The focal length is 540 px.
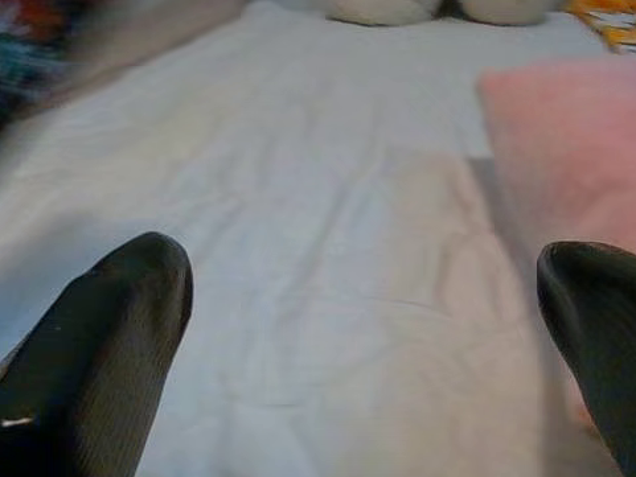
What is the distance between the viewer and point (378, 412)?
0.31 m

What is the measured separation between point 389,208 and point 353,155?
0.12m

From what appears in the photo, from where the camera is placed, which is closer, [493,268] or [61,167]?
[493,268]

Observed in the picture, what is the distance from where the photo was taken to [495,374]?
328 millimetres

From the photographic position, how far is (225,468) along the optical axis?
11.74 inches

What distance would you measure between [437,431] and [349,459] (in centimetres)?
5.1

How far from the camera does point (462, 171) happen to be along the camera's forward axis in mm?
564

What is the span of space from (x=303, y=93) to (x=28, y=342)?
0.77m

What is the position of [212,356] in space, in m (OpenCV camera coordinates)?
(-0.069, 0.076, 0.353)

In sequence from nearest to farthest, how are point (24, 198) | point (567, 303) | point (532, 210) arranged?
point (567, 303), point (532, 210), point (24, 198)

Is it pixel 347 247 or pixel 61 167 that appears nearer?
pixel 347 247

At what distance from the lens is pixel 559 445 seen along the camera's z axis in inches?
11.46

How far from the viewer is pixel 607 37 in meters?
0.98

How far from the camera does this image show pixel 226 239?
1.534ft

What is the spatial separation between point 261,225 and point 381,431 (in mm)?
234

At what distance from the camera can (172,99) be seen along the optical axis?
79.7 centimetres

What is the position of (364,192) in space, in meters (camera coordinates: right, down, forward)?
(0.046, -0.046, 0.535)

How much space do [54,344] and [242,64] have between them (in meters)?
0.92

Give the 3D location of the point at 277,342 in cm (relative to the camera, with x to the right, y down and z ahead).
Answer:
(-2.7, 6.9, 36.2)

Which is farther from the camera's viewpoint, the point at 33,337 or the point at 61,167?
the point at 61,167

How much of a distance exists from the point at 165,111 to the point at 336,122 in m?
0.25

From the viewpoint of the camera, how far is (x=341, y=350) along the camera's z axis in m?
0.35

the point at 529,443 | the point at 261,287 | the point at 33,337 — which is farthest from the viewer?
the point at 261,287
